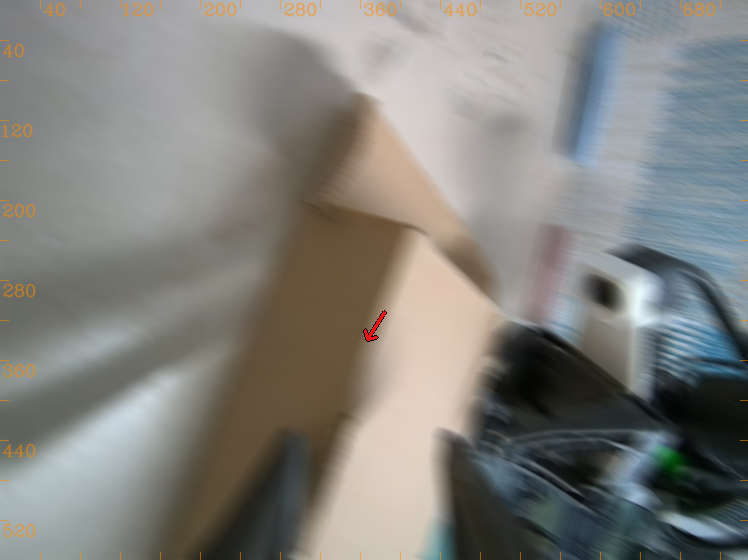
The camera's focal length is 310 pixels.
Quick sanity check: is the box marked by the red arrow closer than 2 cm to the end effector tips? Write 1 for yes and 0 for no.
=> 0
